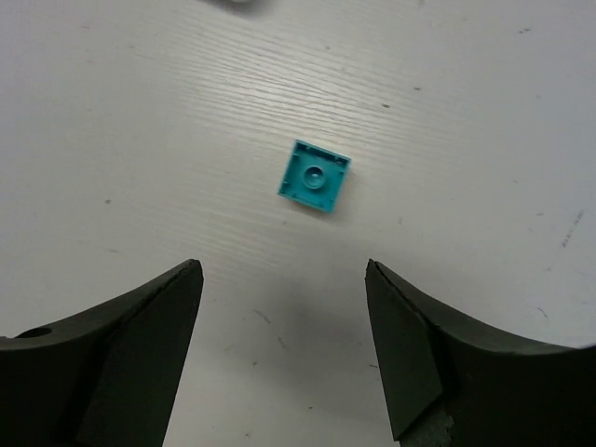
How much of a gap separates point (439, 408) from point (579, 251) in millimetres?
219

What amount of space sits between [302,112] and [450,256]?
0.135 m

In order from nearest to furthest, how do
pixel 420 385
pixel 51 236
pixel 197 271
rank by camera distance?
pixel 420 385
pixel 197 271
pixel 51 236

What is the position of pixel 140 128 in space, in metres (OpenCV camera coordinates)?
(-0.106, -0.067, 0.243)

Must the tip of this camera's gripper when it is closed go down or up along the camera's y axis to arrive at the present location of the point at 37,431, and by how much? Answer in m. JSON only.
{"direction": "down", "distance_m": 0.018}

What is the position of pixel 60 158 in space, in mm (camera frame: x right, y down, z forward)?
(-164, -49, 249)

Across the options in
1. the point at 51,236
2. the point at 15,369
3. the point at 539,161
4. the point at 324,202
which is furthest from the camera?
the point at 51,236

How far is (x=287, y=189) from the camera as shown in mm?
207

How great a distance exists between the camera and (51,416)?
63mm

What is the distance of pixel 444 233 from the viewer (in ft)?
0.778

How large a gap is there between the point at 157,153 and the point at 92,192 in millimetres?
55

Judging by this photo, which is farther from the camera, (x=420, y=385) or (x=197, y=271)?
(x=197, y=271)

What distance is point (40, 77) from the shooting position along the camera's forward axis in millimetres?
243

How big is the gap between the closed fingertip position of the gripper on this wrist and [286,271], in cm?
10.0

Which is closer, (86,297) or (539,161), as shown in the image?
(539,161)

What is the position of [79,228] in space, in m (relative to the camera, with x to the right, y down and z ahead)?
(-0.154, 0.000, 0.255)

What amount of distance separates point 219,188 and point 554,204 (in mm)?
217

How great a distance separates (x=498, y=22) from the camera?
21.8cm

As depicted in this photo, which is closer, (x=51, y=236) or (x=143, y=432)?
(x=143, y=432)

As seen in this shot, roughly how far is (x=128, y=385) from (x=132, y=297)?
0.024 metres

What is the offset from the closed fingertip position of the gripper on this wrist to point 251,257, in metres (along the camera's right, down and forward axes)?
(-0.025, 0.003, 0.099)

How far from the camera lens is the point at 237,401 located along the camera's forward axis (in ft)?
0.866

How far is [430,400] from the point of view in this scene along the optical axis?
80 mm

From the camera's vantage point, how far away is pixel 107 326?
0.264ft

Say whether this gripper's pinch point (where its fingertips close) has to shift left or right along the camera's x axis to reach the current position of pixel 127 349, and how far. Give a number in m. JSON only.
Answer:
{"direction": "left", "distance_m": 0.034}

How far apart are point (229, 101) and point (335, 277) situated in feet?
0.444

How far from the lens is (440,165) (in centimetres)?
23.2
